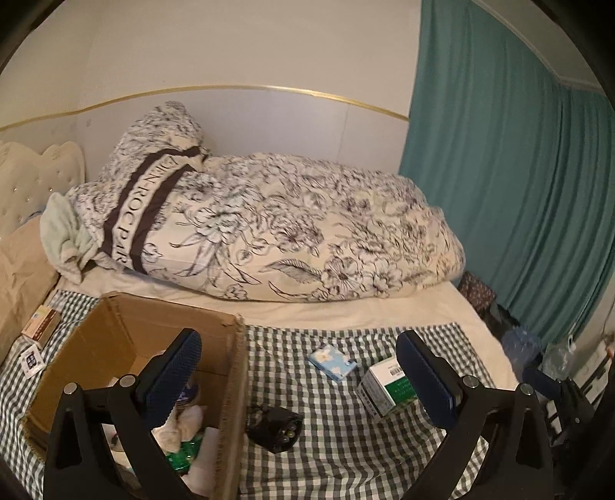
the checked cloth at pixel [346, 442] depth - 28.0 cm
point-to-point distance the flowered packet at pixel [333, 362]–the checked cloth at pixel [346, 442] - 15.2 cm
the flowered packet at pixel [333, 362] distance from viewpoint - 39.7 cm
